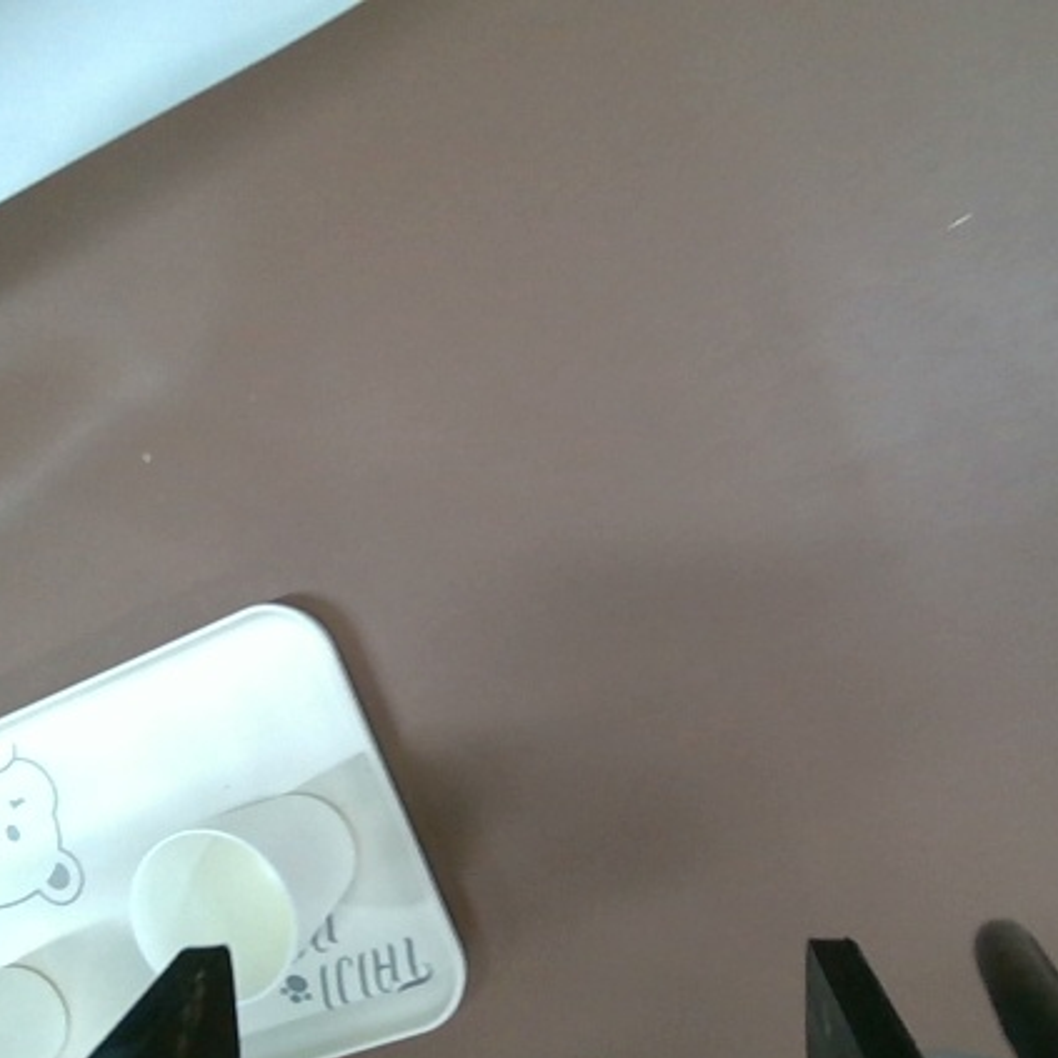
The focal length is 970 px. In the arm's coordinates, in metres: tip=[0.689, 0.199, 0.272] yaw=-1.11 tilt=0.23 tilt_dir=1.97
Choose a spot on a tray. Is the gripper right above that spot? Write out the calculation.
Tray: at (156, 726)
Spot straight below the gripper: (696, 676)
Error right in the image ≈ -0.270 m
Error up in the image ≈ -0.031 m
Image right, in the arm's axes = (cos(yaw), sin(yaw)) = (cos(-1.11), sin(-1.11)) = (0.445, -0.896)
Image up, in the arm's axes = (-sin(yaw), cos(yaw)) = (0.896, 0.445)
Move = error right * image right + error up * image up = -0.270 * (0.445, -0.896) + (-0.031) * (0.896, 0.445) = (-0.148, 0.228) m
New position = tip + move = (0.689, 0.199) + (-0.148, 0.228) = (0.541, 0.427) m
Length of the move = sqrt((-0.148)^2 + 0.228^2) = 0.272 m
Lined up (within 0.02 m)? 0.272 >= 0.02, so no
